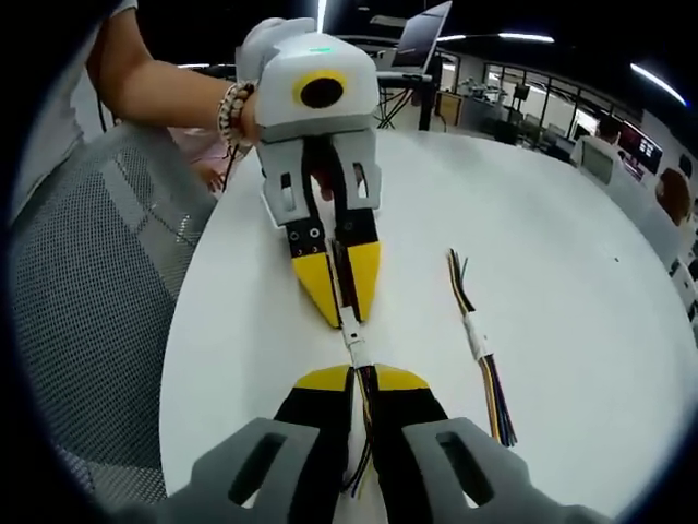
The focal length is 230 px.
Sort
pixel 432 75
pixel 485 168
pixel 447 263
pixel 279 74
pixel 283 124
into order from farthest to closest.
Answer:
1. pixel 432 75
2. pixel 485 168
3. pixel 447 263
4. pixel 283 124
5. pixel 279 74

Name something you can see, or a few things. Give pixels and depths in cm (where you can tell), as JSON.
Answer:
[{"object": "joined white connectors", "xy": [354, 340], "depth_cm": 14.1}, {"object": "spare cable", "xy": [476, 346]}]

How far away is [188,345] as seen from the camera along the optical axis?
5.11 inches

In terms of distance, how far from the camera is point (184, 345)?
0.129 m

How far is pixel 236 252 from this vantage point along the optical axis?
0.195 metres

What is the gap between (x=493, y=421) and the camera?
97mm

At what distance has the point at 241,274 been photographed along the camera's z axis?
0.581 ft

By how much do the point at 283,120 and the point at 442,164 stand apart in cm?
31.5

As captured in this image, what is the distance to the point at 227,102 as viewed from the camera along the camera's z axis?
14.6 centimetres

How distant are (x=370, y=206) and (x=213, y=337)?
14.3 cm

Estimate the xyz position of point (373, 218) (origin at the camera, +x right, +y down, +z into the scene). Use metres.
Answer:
(0.011, -0.030, 0.145)

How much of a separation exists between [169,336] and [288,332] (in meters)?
0.104

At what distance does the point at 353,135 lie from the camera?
0.474 ft

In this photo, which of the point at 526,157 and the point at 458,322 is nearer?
the point at 458,322

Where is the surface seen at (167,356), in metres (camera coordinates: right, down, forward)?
(-0.142, 0.068, 0.121)

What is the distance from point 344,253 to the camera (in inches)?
5.78

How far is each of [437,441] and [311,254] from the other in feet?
0.380

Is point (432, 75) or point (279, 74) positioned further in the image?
point (432, 75)
